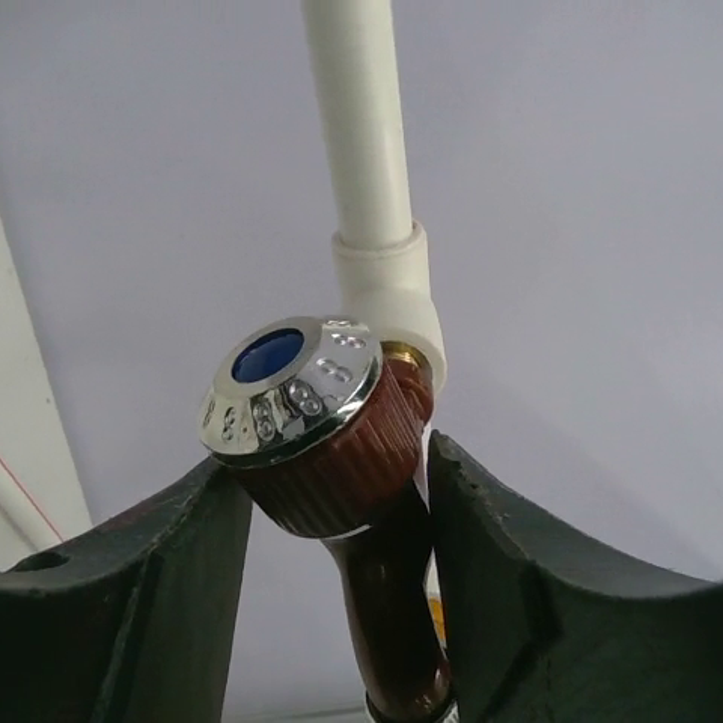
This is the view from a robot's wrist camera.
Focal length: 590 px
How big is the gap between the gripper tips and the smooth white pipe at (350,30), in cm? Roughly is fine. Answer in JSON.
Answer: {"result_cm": 11}
